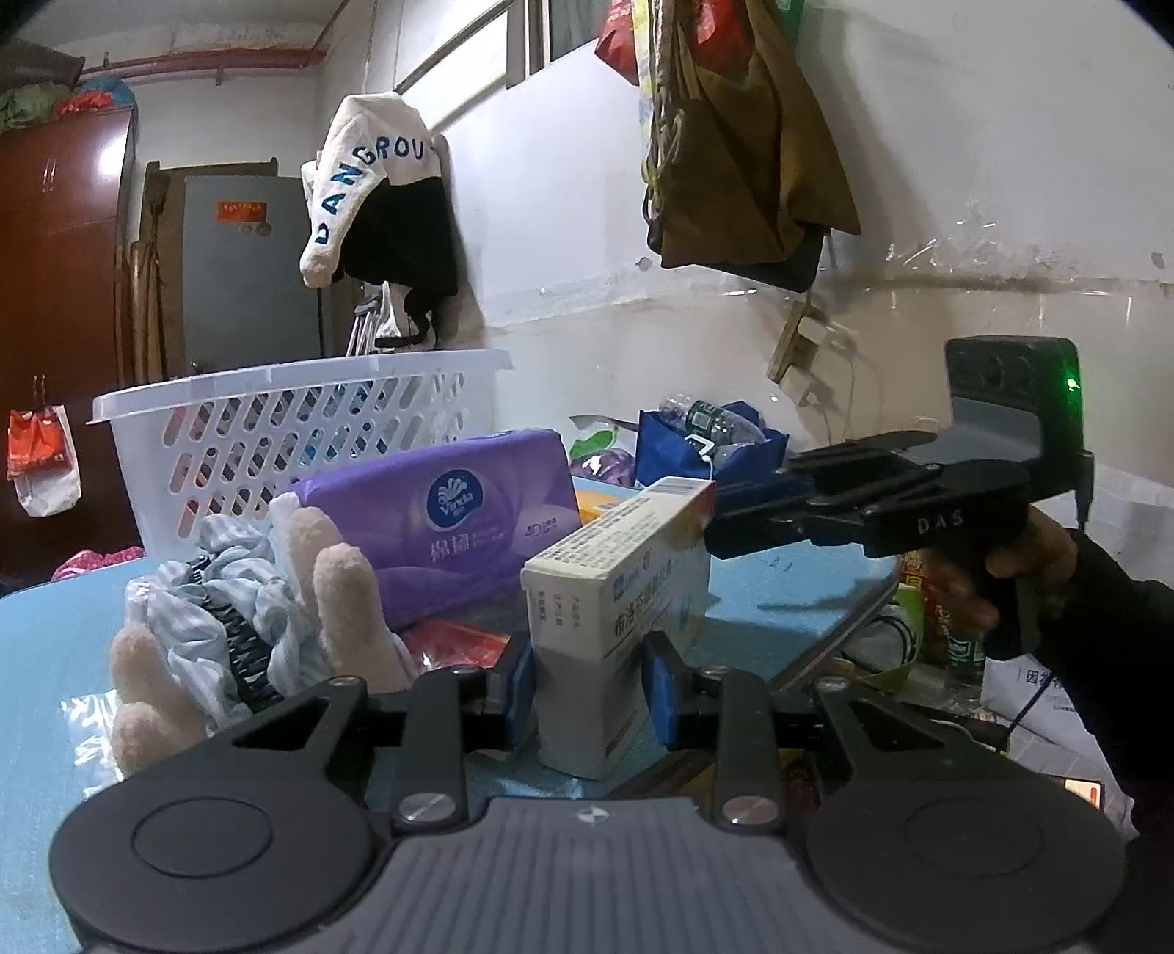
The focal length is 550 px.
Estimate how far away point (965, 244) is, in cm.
55.5
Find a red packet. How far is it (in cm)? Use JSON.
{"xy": [456, 646], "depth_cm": 18.9}
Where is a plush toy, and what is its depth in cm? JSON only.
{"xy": [243, 631], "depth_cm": 13.7}
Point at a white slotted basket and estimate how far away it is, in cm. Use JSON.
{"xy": [294, 433], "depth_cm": 28.4}
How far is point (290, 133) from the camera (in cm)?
212.0
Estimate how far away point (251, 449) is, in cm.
27.0
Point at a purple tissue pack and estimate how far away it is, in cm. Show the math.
Location: (456, 514)
Opposite edges: (422, 448), (469, 602)
Apparent span = sqrt((469 - 422)^2 + (602 - 448)^2) = 161 px
Real span ≈ 6.5 cm
Depth = focal length * real span / apparent span = 550 * 6.5 / 161 = 22.2 cm
